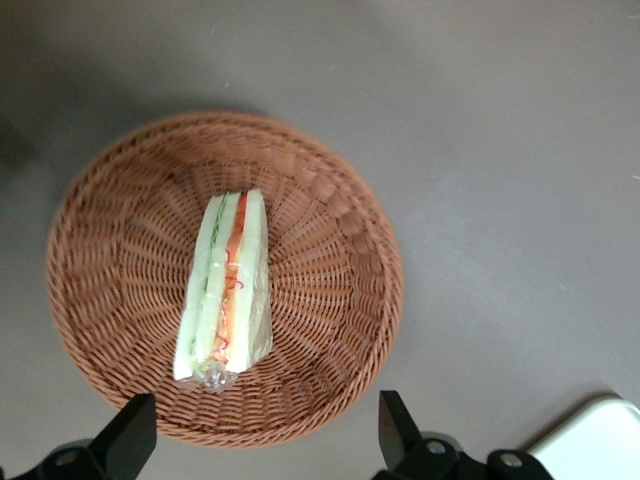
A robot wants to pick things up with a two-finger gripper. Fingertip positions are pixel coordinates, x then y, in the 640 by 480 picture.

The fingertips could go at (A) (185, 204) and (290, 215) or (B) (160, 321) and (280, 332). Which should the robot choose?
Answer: B

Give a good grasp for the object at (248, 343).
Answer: [[161, 306], [279, 314]]

